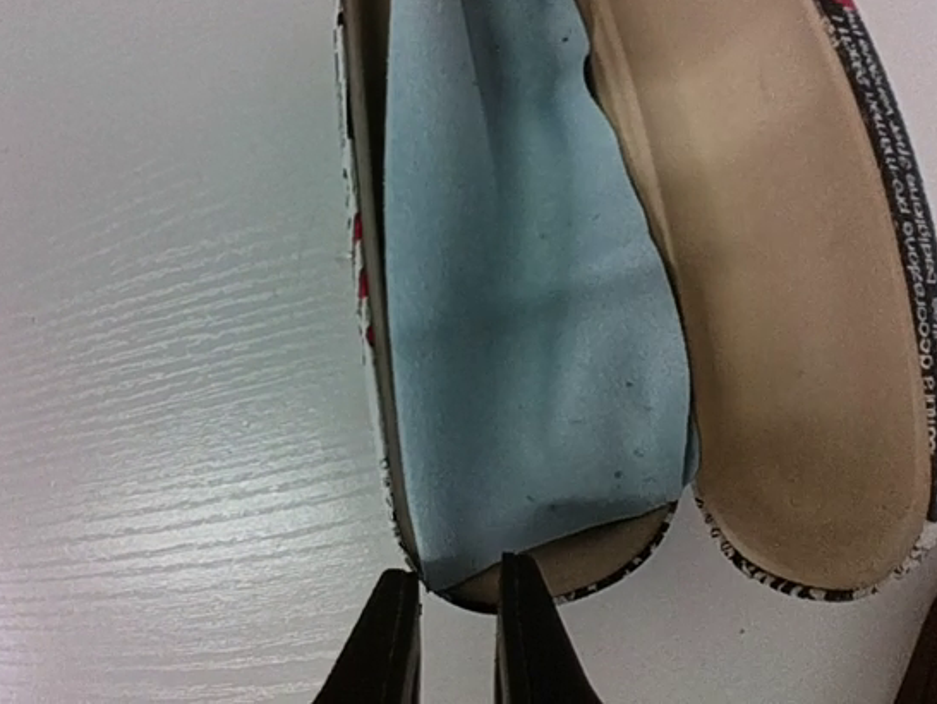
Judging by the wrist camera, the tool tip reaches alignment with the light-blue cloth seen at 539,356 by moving up.
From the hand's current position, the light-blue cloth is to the right.
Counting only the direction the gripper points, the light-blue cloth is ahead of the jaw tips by 3.1 cm.
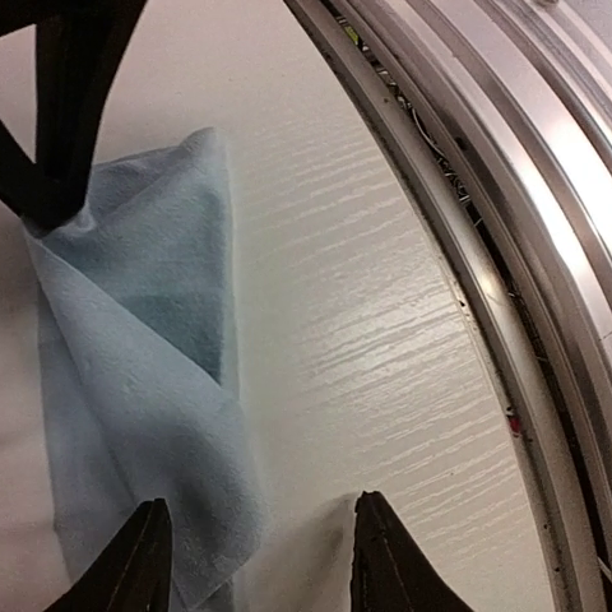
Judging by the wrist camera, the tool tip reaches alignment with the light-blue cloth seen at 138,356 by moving up.
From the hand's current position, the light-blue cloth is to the left.
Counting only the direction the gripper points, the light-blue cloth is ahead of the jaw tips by 3.4 cm.
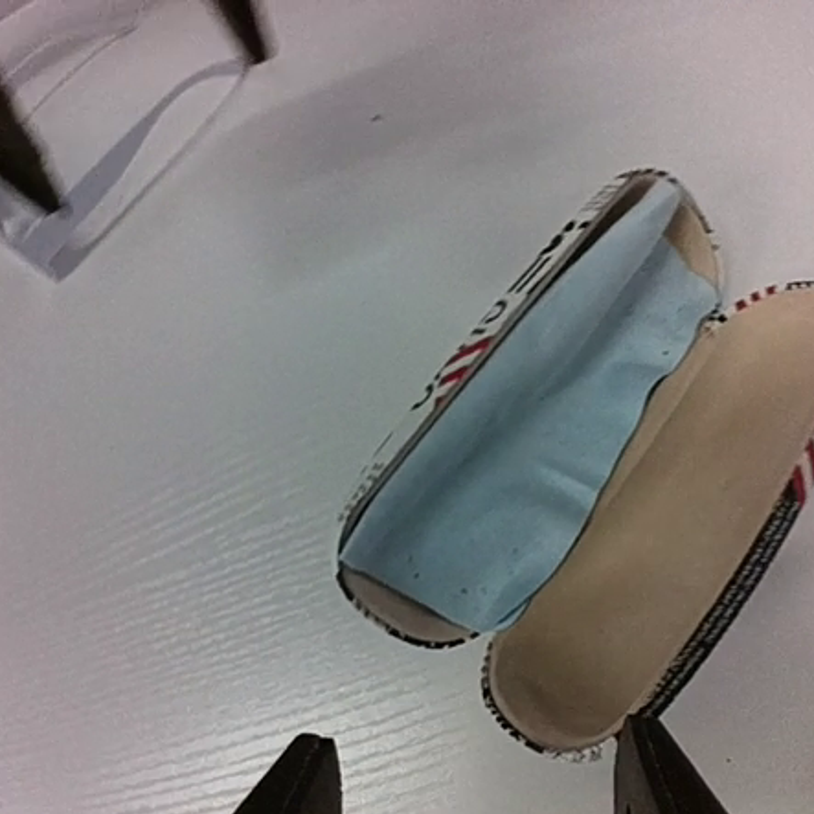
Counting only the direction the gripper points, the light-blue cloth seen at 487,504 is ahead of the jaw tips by 9.2 cm.
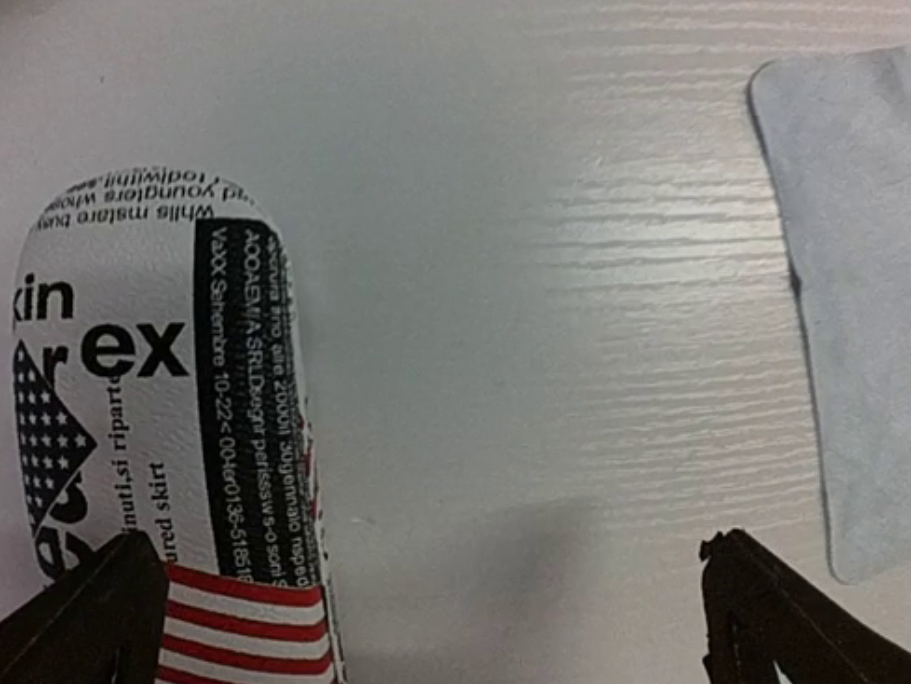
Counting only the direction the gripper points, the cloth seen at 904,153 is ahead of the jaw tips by 7.7 cm.
